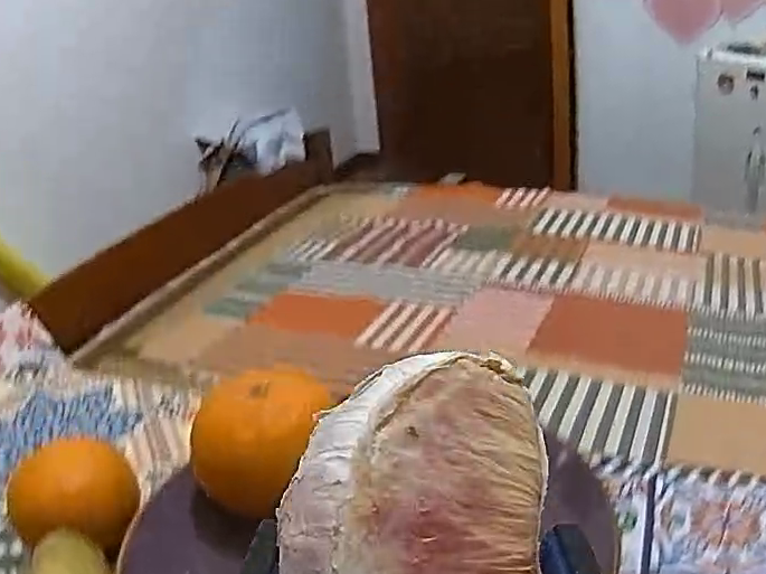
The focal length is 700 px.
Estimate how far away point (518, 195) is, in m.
1.298
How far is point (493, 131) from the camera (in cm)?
267.5
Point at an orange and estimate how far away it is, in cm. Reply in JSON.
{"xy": [252, 427], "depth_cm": 26.5}
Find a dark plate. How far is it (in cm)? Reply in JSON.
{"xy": [183, 549], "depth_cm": 27.1}
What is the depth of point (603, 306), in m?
0.871
